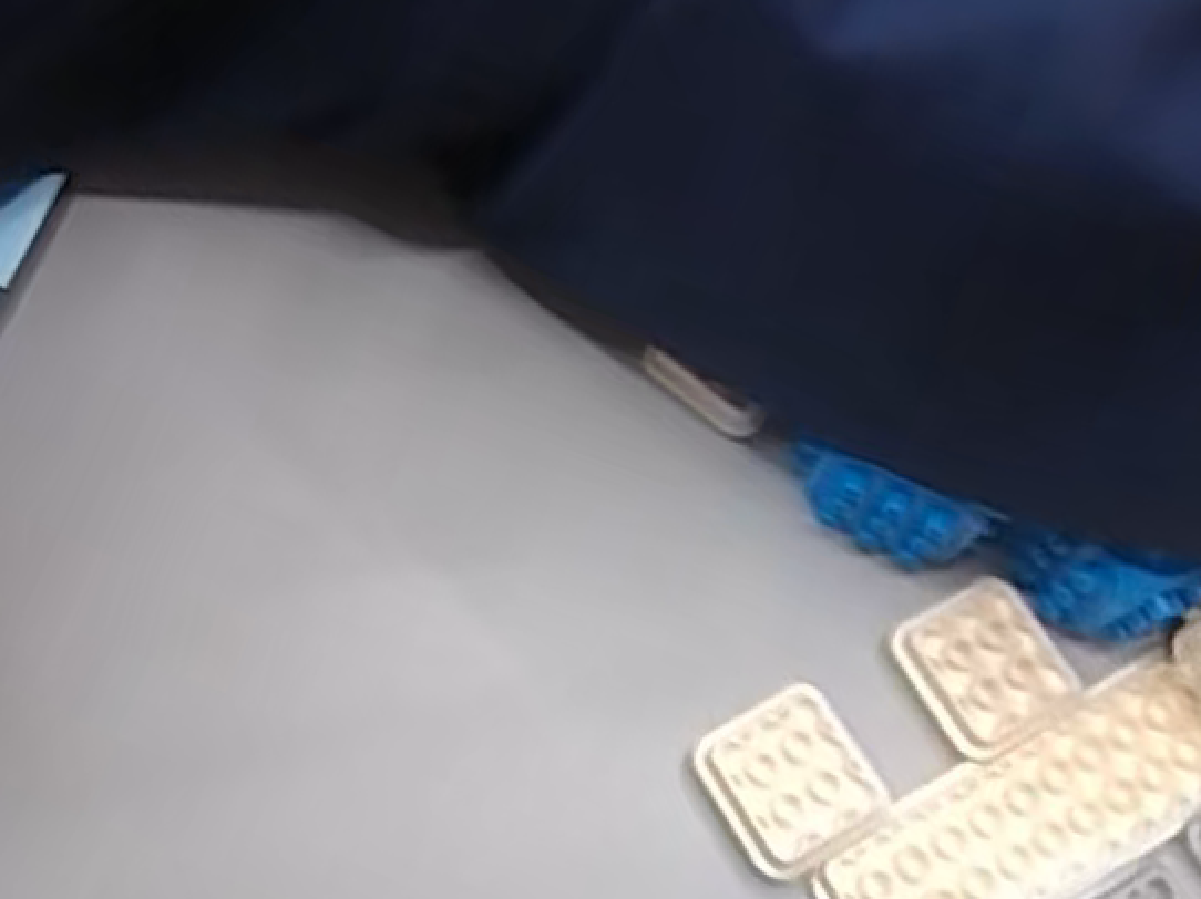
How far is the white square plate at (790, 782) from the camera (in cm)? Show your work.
Endpoints: (743, 711), (838, 852)
Actual size ≈ 3.1 cm
Size in the image = √((838 − 743)² + (852 − 711)²) = 170 px
Focal length ≈ 1470 px
Depth = focal length × actual size / size in the image = 1470 × 3.1 / 170 = 26.8 cm
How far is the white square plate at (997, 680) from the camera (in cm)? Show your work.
Endpoints: (935, 603), (1029, 735)
Actual size ≈ 3.0 cm
Size in the image = √((1029 − 935)² + (735 − 603)²) = 162 px
Depth = focal length × actual size / size in the image = 1470 × 3.0 / 162 = 27.2 cm
